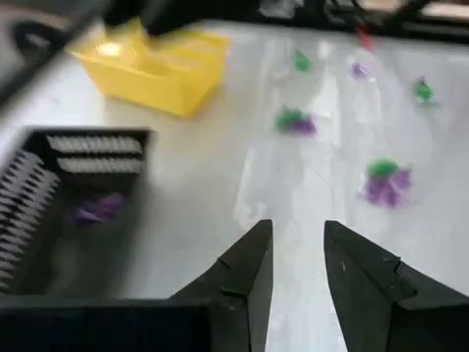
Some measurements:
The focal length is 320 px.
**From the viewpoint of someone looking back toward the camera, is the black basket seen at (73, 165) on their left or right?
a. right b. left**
a.

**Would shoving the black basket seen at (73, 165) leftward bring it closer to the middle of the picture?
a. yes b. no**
b.

